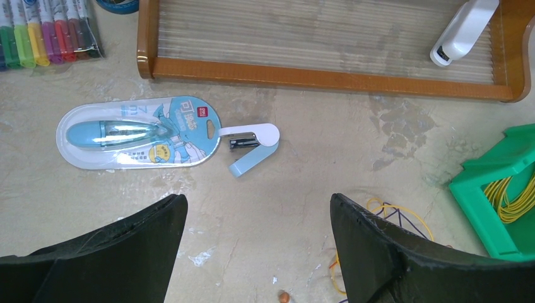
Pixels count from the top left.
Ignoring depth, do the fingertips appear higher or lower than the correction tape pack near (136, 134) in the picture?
lower

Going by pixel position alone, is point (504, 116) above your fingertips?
yes

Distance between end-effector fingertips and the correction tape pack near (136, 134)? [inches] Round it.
8

